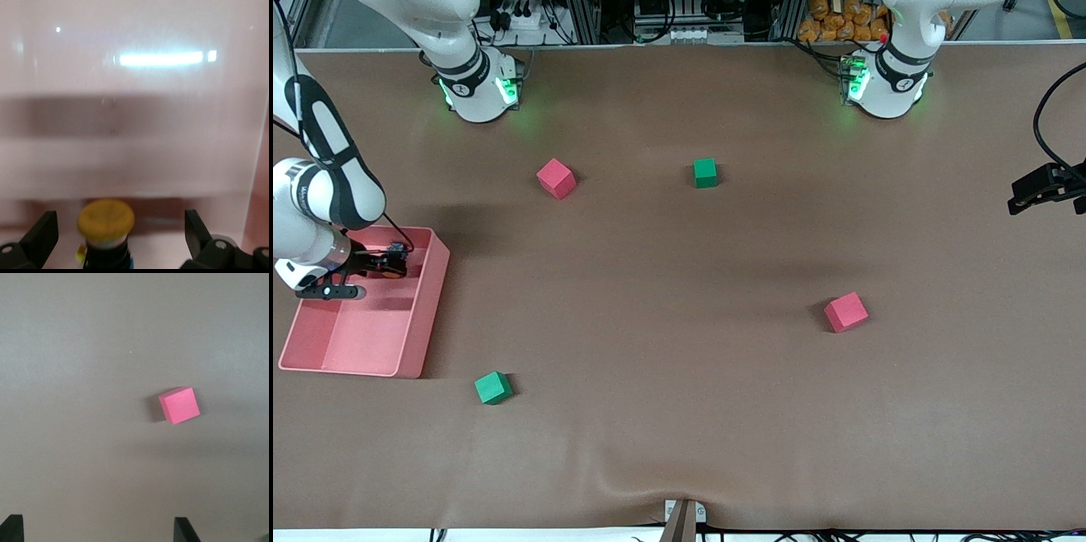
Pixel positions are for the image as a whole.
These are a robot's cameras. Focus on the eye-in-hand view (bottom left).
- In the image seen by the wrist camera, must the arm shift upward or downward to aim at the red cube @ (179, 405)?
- up
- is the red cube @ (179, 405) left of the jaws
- nope
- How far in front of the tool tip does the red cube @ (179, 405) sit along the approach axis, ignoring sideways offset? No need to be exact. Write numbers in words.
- fourteen inches
